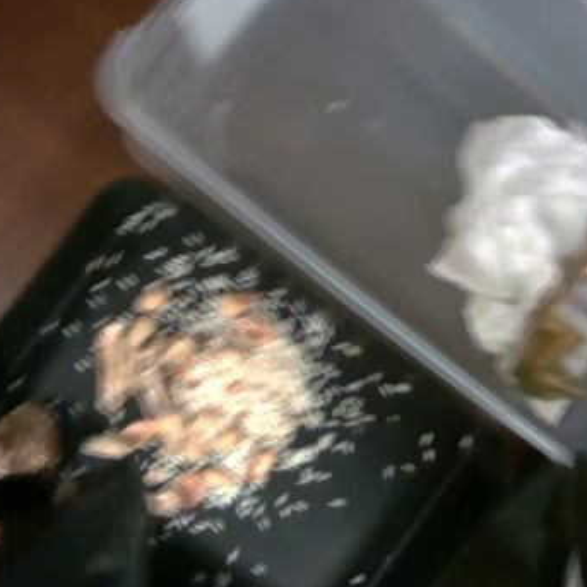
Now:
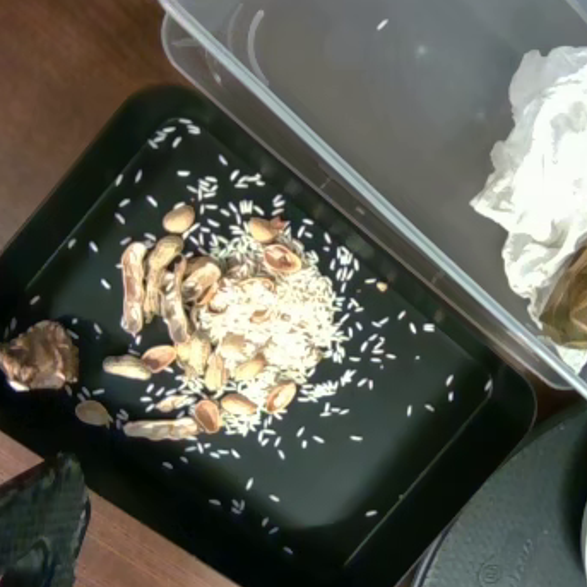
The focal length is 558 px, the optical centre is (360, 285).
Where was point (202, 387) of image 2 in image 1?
[182, 460]
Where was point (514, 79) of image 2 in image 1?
[461, 146]
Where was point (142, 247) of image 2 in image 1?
[117, 327]
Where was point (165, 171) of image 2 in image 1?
[135, 256]
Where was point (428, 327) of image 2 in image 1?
[403, 387]
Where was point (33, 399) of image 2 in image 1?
[10, 483]
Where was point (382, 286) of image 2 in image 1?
[356, 349]
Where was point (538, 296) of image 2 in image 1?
[502, 352]
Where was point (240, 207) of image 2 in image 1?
[212, 283]
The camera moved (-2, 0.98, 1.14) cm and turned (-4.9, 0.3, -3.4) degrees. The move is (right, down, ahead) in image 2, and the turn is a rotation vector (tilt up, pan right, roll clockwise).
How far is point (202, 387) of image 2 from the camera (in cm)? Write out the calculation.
Same point in image 1: (182, 460)
Lens distortion: small
With the camera's turn undone = (182, 460) rotated by (4.9, -0.3, 3.4) degrees = (174, 398)
Disparity in x = 174 - 202 = -28 px
Pixels from centre = 174 - 360 = -186 px
Depth = (focal length * move right - pixels from centre * move ahead) / disparity = (558 * (-2) - (-186) * 1.14) / (-28) = (-1116 - (-212.04)) / (-28) = -903.96 / (-28) = 32.3 cm
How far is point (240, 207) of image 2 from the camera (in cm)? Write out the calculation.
Same point in image 1: (212, 283)
Lens distortion: small
With the camera's turn undone = (212, 283) rotated by (4.9, -0.3, 3.4) degrees = (210, 226)
Disparity in x = 210 - 240 = -30 px
Pixels from centre = 210 - 360 = -150 px
Depth = (focal length * move right - pixels from centre * move ahead) / disparity = (558 * (-2) - (-150) * 1.14) / (-30) = (-1116 - (-171)) / (-30) = -945 / (-30) = 31.5 cm
